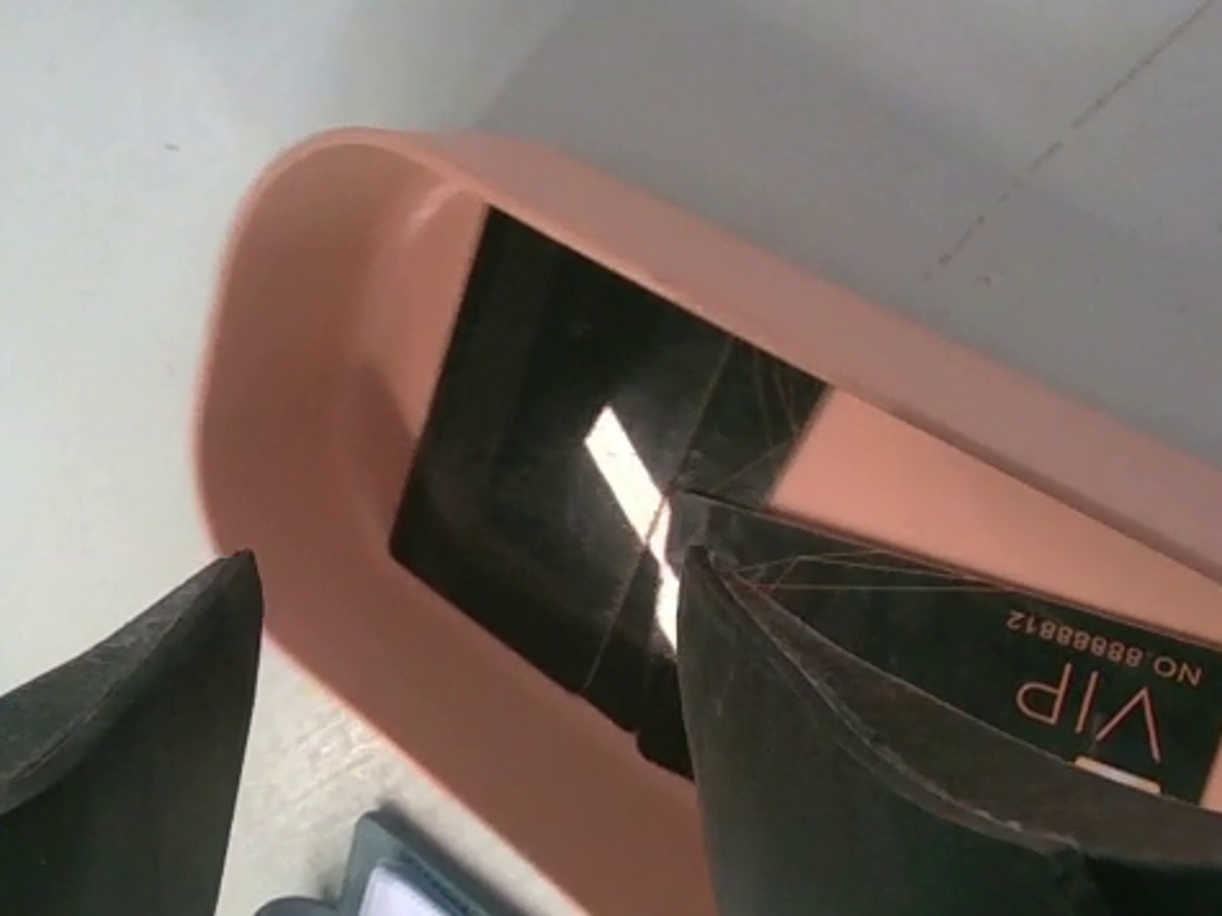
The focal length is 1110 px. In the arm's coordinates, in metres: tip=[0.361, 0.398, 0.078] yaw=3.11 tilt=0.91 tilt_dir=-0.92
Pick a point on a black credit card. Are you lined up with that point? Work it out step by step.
Black credit card: at (1092, 685)
Going straight down, the gripper lands at: (677, 490)
Error right in the image ≈ 0.068 m
Error up in the image ≈ -0.018 m
Image right, in the arm's axes = (cos(yaw), sin(yaw)) = (cos(3.11), sin(3.11)) = (-1.000, 0.032)
Image up, in the arm's axes = (-sin(yaw), cos(yaw)) = (-0.032, -1.000)
Move = error right · image right + error up · image up = 0.068 · (-1.000, 0.032) + (-0.018) · (-0.032, -1.000) = (-0.067, 0.020) m
Target = tip + move = (0.361, 0.398) + (-0.067, 0.020) = (0.294, 0.418) m
Length of the move = √((-0.067)² + 0.020²) = 0.070 m
Lined up (within 0.02 m)? 0.070 ≥ 0.02, so no
